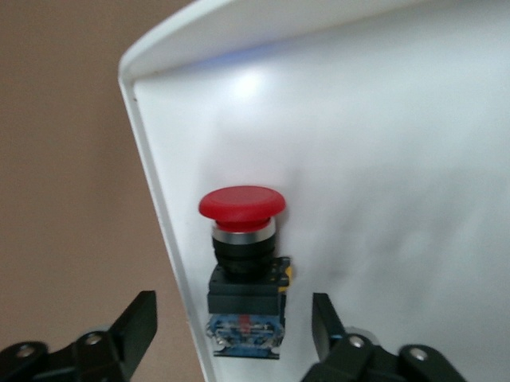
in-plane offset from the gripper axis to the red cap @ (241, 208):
0.2 centimetres to the right, then 4.8 centimetres up
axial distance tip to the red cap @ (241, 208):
2.2 centimetres
